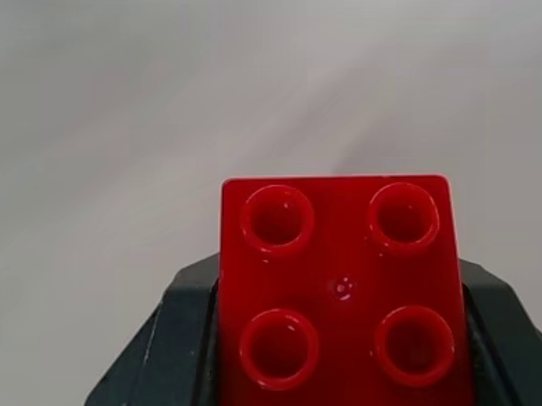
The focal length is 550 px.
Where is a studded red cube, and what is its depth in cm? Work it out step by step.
Pixel: (342, 307)
Endpoints: (219, 299), (460, 293)
Apparent size = sqrt((460 - 219)^2 + (299 - 293)^2) = 241 px
Real size: about 3.2 cm
Distance from the camera = focal length * real size / apparent size = 550 * 3.2 / 241 = 7.3 cm
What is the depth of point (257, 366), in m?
0.07
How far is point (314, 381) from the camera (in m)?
0.07
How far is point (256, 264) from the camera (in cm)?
7.4
